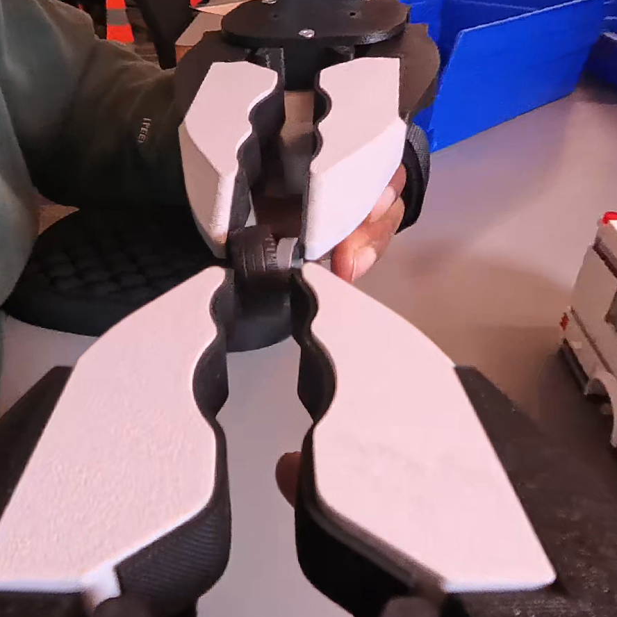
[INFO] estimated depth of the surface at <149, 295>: 29.7cm
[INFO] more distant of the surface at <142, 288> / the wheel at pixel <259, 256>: the surface at <142, 288>
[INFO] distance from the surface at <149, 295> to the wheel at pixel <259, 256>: 17.9cm
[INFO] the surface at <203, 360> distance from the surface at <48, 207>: 40.0cm
